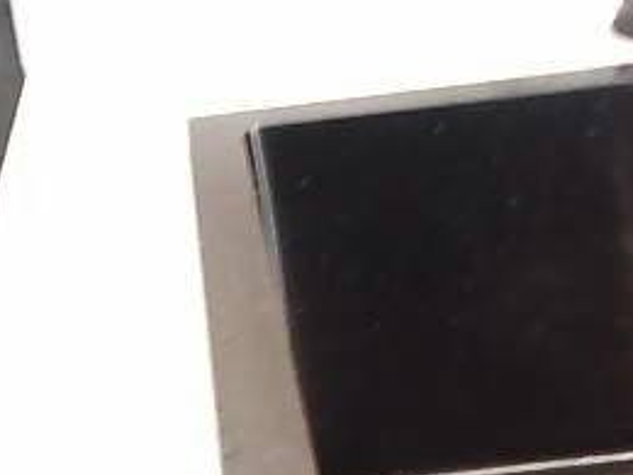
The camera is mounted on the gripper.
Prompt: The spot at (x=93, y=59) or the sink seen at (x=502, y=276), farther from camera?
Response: spot at (x=93, y=59)

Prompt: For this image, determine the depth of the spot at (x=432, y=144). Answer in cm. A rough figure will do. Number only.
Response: 50

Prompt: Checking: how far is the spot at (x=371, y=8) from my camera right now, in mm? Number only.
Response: 628

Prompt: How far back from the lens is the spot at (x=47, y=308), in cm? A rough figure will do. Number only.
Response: 36

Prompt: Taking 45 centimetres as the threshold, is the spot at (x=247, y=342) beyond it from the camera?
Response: no

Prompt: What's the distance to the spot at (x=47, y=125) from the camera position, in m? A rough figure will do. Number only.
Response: 0.53

